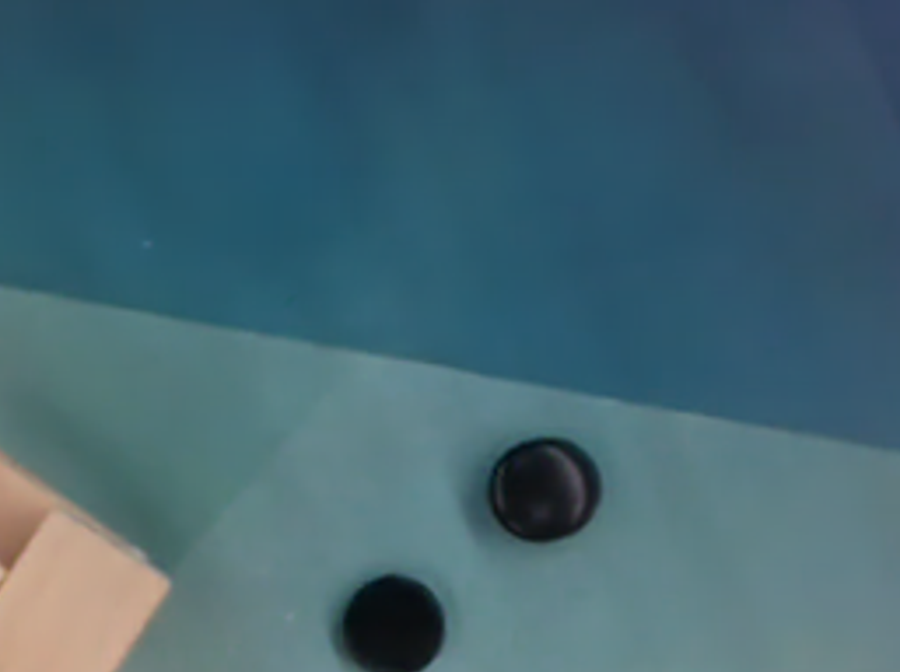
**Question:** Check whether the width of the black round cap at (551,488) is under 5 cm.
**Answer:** yes

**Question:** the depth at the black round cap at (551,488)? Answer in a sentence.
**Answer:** The depth of the black round cap at (551,488) is 33.6 cm.

